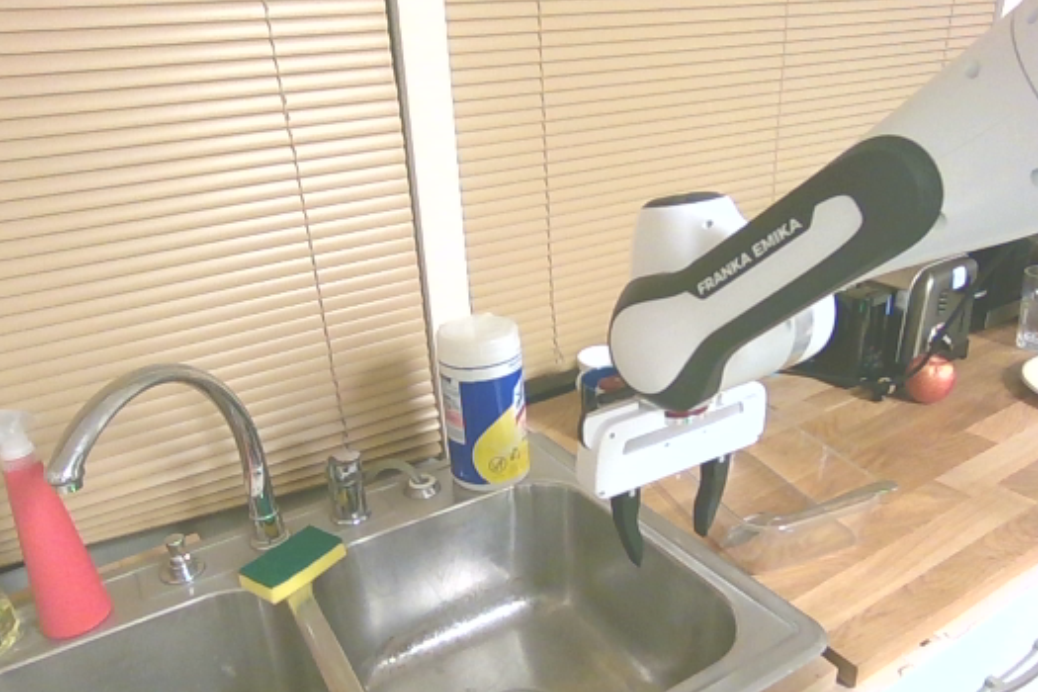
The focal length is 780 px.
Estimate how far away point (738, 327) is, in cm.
48.5
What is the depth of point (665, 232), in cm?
62.2
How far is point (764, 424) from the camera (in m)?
0.756
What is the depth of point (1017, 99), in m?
0.370
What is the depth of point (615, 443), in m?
0.679
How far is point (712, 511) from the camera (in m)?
0.781
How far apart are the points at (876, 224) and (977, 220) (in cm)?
4.7
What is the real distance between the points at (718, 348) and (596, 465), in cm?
21.0
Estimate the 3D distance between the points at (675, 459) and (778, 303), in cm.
28.5
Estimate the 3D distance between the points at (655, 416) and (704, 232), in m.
0.169
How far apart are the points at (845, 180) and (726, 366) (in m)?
0.148
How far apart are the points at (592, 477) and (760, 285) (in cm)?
27.2
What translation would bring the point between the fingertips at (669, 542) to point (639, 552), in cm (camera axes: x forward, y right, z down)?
-3.2, -3.5, 0.3
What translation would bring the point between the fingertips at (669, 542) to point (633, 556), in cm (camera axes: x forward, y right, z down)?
-2.8, -4.0, 0.7
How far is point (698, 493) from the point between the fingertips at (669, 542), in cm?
5.8
